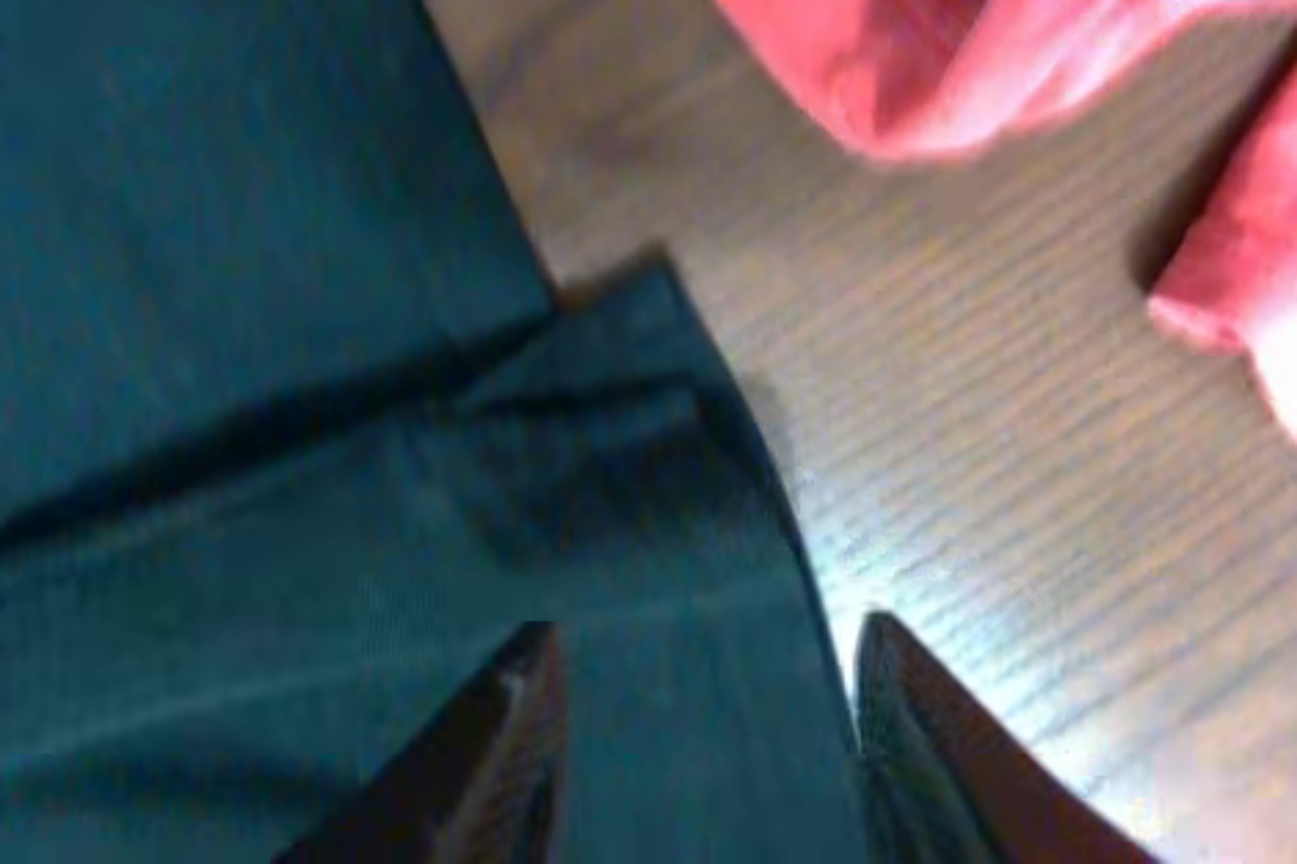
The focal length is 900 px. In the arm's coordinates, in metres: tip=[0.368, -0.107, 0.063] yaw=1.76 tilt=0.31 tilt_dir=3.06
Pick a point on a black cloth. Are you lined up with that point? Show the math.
Black cloth: pixel (158, 423)
Where the gripper would land: (671, 499)
Offset right in the image ≈ -0.092 m
Offset up in the image ≈ 0.015 m
Image right, in the arm's axes = (cos(yaw), sin(yaw)) = (cos(1.76), sin(1.76)) = (-0.188, 0.982)
Image up, in the arm's axes = (-sin(yaw), cos(yaw)) = (-0.982, -0.188)
Move = offset right · image right + offset up · image up = -0.092 · (-0.188, 0.982) + 0.015 · (-0.982, -0.188) = (0.003, -0.093) m
New position = tip + move = (0.368, -0.107) + (0.003, -0.093) = (0.371, -0.200) m
Length of the move = √(0.003² + (-0.093)²) = 0.093 m
Lined up (within 0.02 m)? 0.093 ≥ 0.02, so no
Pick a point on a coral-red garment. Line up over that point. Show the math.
Coral-red garment: pixel (1265, 175)
Where the gripper would land: (671, 499)
Offset right in the image ≈ 0.102 m
Offset up in the image ≈ 0.060 m
Image right, in the arm's axes = (cos(yaw), sin(yaw)) = (cos(1.76), sin(1.76)) = (-0.188, 0.982)
Image up, in the arm's axes = (-sin(yaw), cos(yaw)) = (-0.982, -0.188)
Move = offset right · image right + offset up · image up = 0.102 · (-0.188, 0.982) + 0.060 · (-0.982, -0.188) = (-0.078, 0.089) m
New position = tip + move = (0.368, -0.107) + (-0.078, 0.089) = (0.290, -0.018) m
Length of the move = √((-0.078)² + 0.089²) = 0.118 m
Already lined up (within 0.02 m)? 0.118 ≥ 0.02, so no
